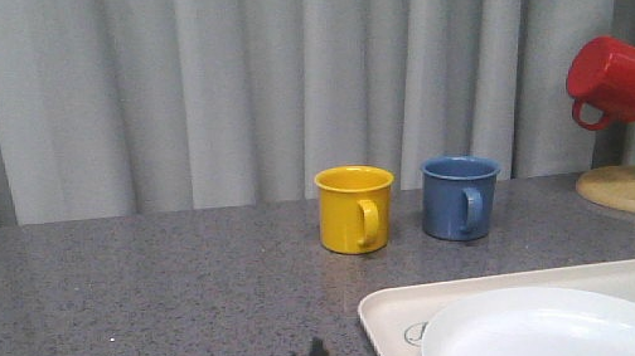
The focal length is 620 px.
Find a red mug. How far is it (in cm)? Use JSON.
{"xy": [617, 77], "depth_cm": 61.5}
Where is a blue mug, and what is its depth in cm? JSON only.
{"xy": [459, 183], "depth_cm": 58.1}
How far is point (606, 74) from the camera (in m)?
0.615
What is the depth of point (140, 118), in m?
0.702
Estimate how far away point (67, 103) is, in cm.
66.2
